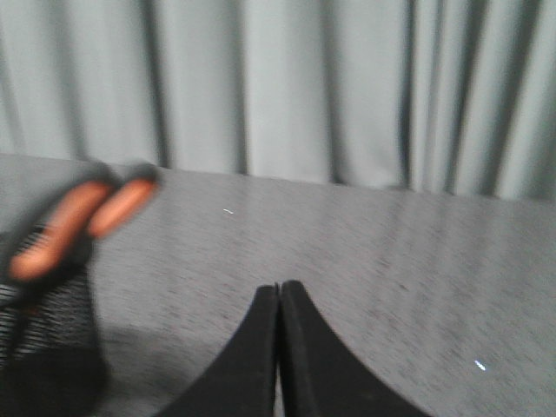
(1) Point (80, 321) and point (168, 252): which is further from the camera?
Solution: Point (168, 252)
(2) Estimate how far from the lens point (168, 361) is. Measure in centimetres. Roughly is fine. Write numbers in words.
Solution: Thirty centimetres
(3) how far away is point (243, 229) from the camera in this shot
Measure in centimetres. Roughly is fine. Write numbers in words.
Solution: Forty-nine centimetres
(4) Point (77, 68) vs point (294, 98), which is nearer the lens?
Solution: Point (294, 98)
